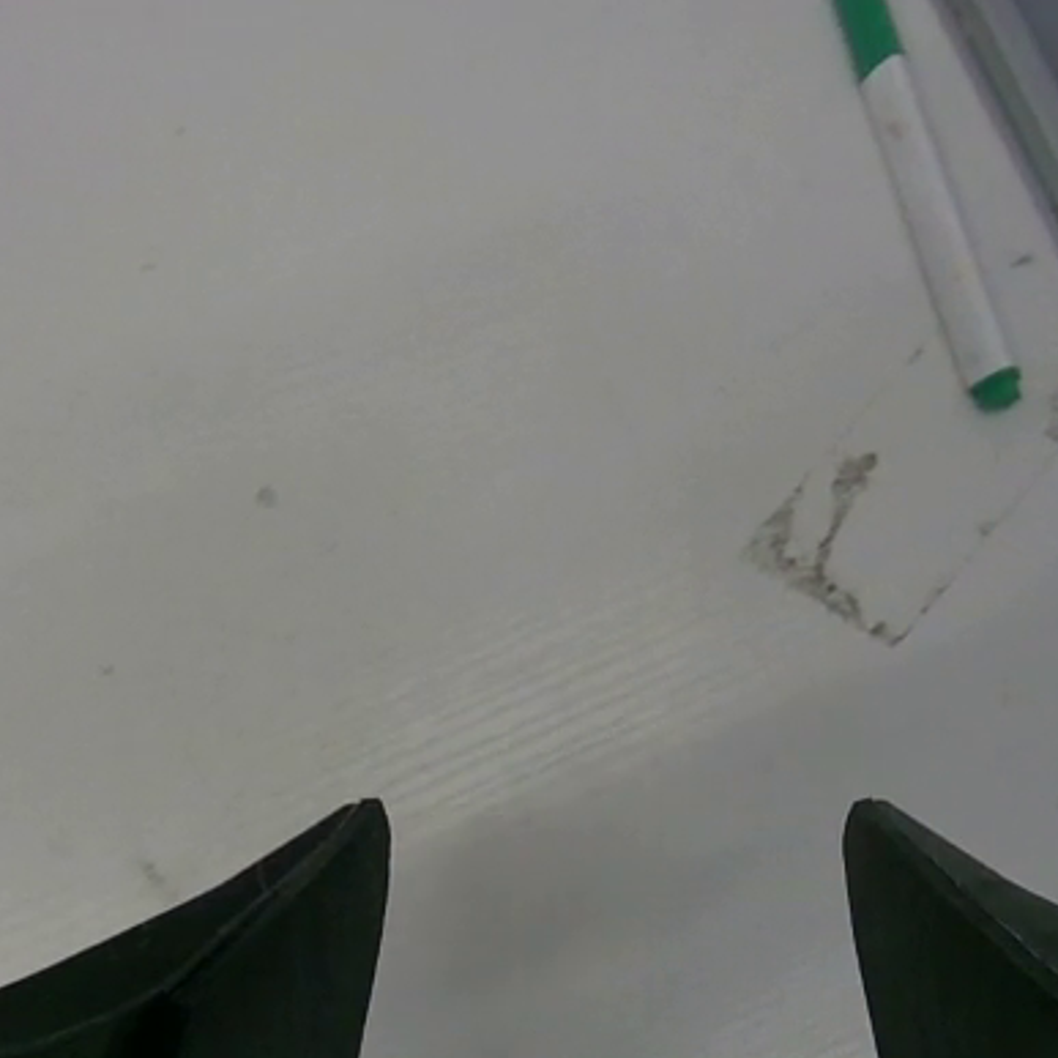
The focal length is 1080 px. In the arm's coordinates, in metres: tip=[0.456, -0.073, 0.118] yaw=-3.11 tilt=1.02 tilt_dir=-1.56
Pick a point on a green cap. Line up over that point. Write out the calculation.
Green cap: pixel (865, 25)
Where the gripper would land: (605, 798)
Error right in the picture ≈ 0.067 m
Error up in the picture ≈ 0.200 m
Picture right, in the arm's axes = (cos(yaw), sin(yaw)) = (cos(-3.11), sin(-3.11)) = (-1.000, -0.032)
Picture up, in the arm's axes = (-sin(yaw), cos(yaw)) = (0.032, -1.000)
Move = error right · picture right + error up · picture up = 0.067 · (-1.000, -0.032) + 0.200 · (0.032, -1.000) = (-0.061, -0.202) m
Target = tip + move = (0.456, -0.073) + (-0.061, -0.202) = (0.395, -0.275) m
Length of the move = √((-0.061)² + (-0.202)²) = 0.211 m
Already lined up (within 0.02 m)? 0.211 ≥ 0.02, so no
